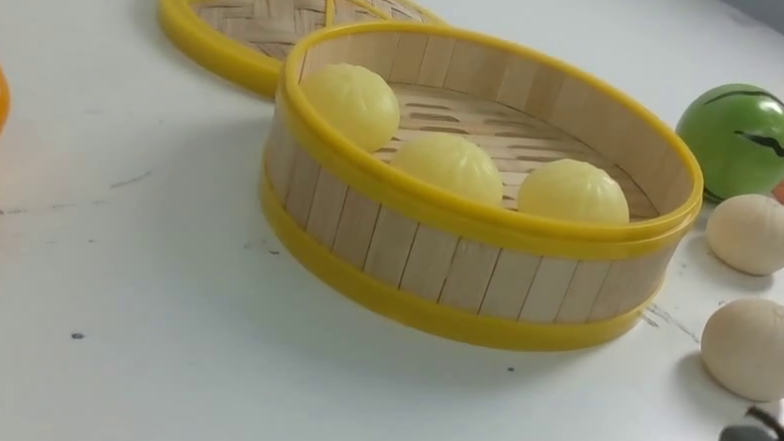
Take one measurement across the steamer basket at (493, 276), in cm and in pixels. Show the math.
True span ≈ 19.9 cm
Opposite edges: (272, 122), (672, 255)
Span in pixels = √((672 - 272)² + (255 - 122)²) = 422 px
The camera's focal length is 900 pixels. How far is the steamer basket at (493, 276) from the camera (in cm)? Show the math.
Distance from the camera = focal length × true span / span in pixels = 900 × 19.9 / 422 = 42.4 cm
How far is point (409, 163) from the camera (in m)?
0.413
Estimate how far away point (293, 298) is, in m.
0.394
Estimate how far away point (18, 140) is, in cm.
43.5
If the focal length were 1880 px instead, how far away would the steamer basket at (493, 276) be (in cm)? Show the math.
Distance from the camera = focal length × true span / span in pixels = 1880 × 19.9 / 422 = 88.7 cm
